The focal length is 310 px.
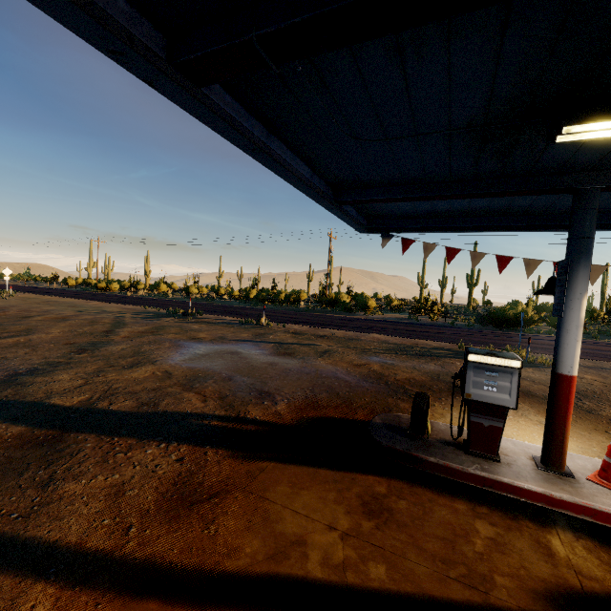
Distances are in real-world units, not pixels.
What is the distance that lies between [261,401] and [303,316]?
17.0 metres

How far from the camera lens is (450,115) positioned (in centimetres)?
300

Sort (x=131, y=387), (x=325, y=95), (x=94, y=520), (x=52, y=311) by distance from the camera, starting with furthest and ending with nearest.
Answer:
(x=52, y=311), (x=131, y=387), (x=94, y=520), (x=325, y=95)

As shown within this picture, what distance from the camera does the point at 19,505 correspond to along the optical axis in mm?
3250

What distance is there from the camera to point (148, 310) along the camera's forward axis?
21938mm

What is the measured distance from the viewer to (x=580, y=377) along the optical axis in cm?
971

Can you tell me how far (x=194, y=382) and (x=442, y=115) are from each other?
7.14 m

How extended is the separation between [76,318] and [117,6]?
19.4m

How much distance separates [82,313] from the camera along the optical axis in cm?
1922

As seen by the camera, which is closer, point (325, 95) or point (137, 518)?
point (325, 95)

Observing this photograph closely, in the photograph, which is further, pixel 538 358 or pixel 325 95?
pixel 538 358

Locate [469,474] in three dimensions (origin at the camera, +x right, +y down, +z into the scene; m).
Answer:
(2.23, 2.30, 4.17)

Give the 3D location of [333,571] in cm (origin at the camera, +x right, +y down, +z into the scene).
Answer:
(25, 239, 274)

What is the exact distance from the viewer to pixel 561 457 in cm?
423

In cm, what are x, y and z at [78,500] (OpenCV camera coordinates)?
(-251, 216, 338)

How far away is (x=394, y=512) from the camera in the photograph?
139 inches

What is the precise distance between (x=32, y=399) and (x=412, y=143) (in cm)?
783

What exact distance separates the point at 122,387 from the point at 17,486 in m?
3.48

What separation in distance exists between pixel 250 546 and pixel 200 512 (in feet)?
2.46

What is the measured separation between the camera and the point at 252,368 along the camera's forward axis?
9.05 meters

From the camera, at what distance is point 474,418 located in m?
4.51

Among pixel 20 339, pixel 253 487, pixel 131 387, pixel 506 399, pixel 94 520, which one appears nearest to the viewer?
pixel 94 520

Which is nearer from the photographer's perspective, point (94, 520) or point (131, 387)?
point (94, 520)
